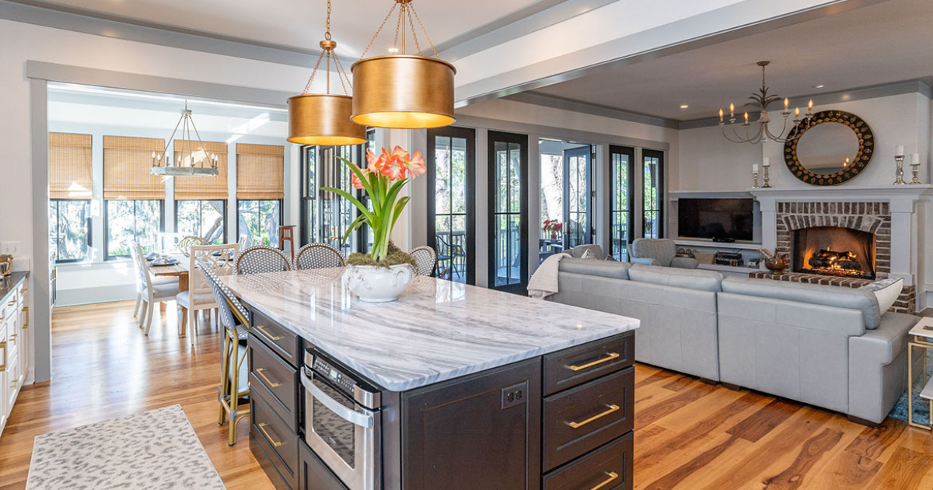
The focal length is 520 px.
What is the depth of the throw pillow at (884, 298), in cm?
334.2
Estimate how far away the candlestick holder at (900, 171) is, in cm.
604.7
